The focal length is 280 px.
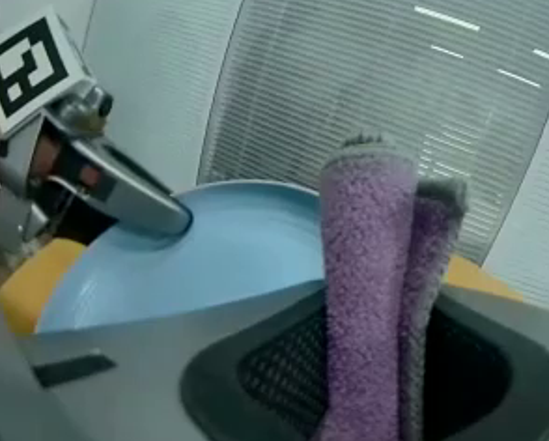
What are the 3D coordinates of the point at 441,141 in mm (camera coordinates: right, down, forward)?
(462, -213, 671)

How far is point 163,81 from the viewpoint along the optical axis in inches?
44.58

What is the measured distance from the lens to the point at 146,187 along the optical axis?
0.213 meters

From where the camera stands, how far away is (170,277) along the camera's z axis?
224 millimetres

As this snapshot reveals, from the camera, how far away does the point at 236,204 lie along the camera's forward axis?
0.238 metres

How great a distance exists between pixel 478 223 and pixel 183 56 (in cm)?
123.0

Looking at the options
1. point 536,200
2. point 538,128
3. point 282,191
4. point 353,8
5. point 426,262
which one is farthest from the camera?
point 353,8

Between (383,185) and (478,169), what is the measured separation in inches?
31.08

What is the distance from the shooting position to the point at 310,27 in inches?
29.69

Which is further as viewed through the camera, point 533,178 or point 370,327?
point 533,178

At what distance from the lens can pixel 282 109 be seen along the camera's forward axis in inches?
35.53

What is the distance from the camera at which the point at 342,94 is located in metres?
0.778

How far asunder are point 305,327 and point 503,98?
820 mm

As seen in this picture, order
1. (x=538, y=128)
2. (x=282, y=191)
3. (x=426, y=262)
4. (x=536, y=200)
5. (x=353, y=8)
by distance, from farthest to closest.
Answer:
1. (x=353, y=8)
2. (x=536, y=200)
3. (x=538, y=128)
4. (x=282, y=191)
5. (x=426, y=262)

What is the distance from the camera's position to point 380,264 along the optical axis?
0.238 ft

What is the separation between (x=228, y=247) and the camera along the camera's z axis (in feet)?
0.769

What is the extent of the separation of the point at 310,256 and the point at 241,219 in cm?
6.5

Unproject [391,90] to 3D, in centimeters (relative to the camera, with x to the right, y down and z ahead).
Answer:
(31.9, -36.9, 69.6)

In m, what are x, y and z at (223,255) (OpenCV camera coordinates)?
(-0.039, 0.027, 0.232)

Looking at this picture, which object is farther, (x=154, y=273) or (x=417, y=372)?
(x=154, y=273)

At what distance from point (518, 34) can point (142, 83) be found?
146.6 cm

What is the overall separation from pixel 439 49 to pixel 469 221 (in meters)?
0.530

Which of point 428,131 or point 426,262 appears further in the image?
point 428,131
